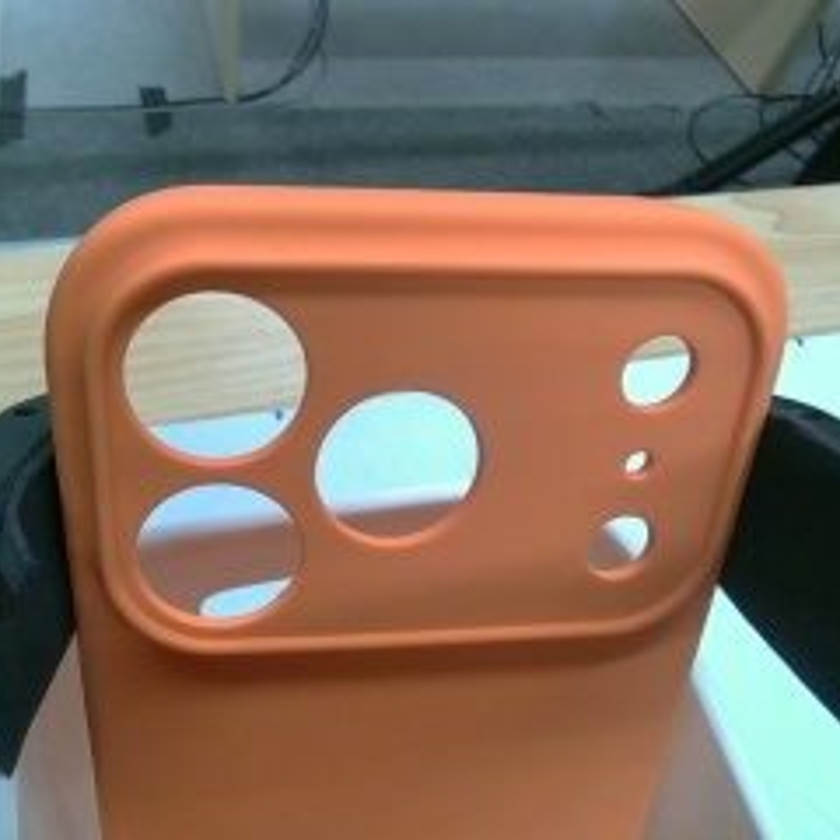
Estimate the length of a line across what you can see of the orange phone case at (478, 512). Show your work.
True size ≈ 7.3 cm
Edges: (64, 512), (733, 512)
Size in the image = 733 - 64 = 669 px
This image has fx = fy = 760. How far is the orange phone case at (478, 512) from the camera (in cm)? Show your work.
Distance from the camera = focal length × true size / size in the image = 760 × 7.3 / 669 = 8.3 cm
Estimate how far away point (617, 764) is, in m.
0.10
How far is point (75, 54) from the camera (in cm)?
148.6
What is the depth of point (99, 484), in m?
0.07
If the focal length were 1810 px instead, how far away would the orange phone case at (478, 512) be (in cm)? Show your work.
Distance from the camera = focal length × true size / size in the image = 1810 × 7.3 / 669 = 19.8 cm
